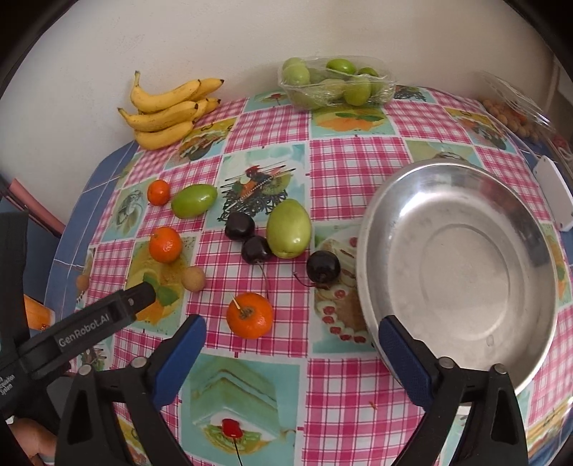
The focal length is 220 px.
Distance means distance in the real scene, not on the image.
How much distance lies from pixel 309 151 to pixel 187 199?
15.8 cm

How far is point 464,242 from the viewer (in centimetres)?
16.8

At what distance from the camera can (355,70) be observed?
26.4 centimetres

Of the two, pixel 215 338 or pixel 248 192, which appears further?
pixel 248 192

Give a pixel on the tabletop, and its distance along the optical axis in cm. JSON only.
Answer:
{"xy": [344, 387], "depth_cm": 14.5}

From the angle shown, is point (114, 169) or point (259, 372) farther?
point (114, 169)

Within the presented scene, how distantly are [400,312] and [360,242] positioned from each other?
0.07 metres

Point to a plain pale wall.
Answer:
(251, 39)

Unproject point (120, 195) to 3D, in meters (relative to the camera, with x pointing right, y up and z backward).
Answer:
(-0.333, 0.113, -0.327)

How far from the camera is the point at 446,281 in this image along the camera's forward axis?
0.526 feet

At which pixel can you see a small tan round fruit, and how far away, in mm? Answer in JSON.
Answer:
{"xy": [193, 279], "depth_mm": 193}

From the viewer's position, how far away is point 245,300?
0.532 feet

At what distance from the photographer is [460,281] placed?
156mm

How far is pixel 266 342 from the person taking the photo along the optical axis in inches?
6.85

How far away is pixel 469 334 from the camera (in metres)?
0.14

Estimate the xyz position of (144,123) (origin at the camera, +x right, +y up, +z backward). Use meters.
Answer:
(-0.295, 0.260, -0.314)

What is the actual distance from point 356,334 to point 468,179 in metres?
0.20

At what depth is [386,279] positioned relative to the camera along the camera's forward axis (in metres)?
0.17

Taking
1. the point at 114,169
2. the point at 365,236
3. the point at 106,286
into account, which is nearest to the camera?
the point at 365,236

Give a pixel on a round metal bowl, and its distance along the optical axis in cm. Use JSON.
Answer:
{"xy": [462, 272], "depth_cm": 15.9}

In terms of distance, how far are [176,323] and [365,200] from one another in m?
0.23
